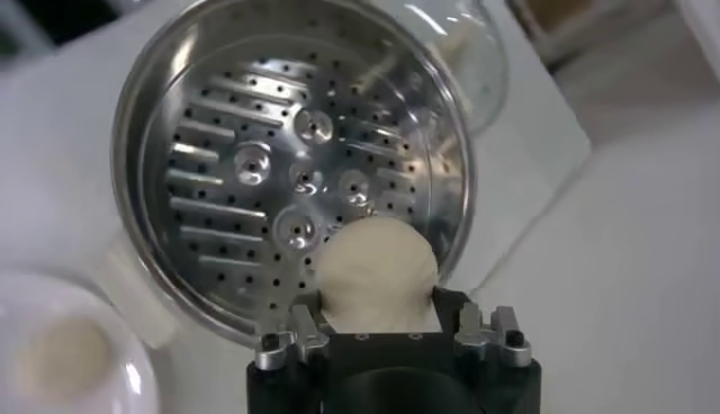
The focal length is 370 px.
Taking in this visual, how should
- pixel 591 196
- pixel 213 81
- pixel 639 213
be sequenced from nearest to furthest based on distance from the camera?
pixel 213 81
pixel 639 213
pixel 591 196

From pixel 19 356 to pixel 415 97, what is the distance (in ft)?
1.60

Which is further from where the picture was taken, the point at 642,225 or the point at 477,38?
the point at 477,38

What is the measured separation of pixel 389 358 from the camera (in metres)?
0.15

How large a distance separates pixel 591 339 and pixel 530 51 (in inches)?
21.23

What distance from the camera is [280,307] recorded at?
34.6 cm

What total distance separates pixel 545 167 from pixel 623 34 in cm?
100.7

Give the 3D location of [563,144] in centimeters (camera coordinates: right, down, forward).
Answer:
(38.3, -13.3, 70.5)

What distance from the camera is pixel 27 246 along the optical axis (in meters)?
0.39

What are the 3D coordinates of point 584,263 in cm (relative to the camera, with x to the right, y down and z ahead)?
(29.7, 6.6, 49.2)

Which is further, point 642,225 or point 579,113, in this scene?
point 579,113

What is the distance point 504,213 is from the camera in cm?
63.5

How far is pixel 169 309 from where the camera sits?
0.27 meters

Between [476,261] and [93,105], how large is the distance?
568mm

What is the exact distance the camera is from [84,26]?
812 millimetres

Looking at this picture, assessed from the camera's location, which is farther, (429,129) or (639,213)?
(639,213)

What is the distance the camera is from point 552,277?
0.51 metres

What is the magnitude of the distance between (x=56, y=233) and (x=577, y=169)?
2.693 feet

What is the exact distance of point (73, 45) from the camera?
0.43 m

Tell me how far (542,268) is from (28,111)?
0.68 m

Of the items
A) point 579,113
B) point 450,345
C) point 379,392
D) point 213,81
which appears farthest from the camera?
point 579,113

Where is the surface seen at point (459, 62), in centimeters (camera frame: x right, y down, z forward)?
(16.1, -25.3, 61.5)

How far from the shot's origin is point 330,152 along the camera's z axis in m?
0.38
